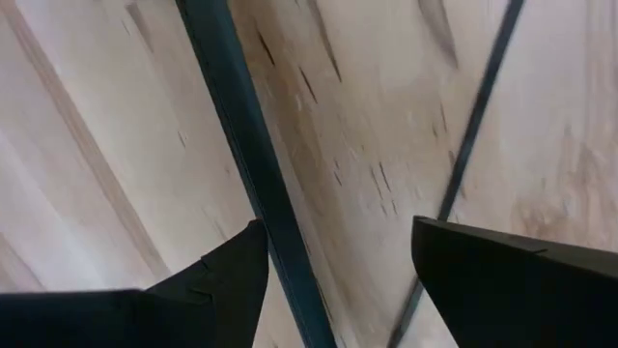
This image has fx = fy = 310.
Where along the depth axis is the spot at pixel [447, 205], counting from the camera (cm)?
15 cm

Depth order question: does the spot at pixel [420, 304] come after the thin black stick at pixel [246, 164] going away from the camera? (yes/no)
Yes

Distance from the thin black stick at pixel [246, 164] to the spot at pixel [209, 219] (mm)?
38 mm

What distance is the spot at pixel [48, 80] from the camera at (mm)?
139 mm

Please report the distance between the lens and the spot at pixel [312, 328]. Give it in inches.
7 in

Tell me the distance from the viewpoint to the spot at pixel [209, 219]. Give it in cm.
16 cm

